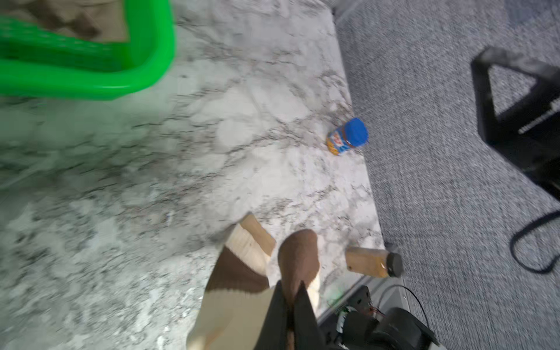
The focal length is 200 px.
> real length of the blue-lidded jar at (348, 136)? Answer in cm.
roughly 8.9 centimetres
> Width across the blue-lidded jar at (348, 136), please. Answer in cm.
roughly 5.0 centimetres
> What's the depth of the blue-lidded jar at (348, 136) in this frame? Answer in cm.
roughly 41.4 centimetres
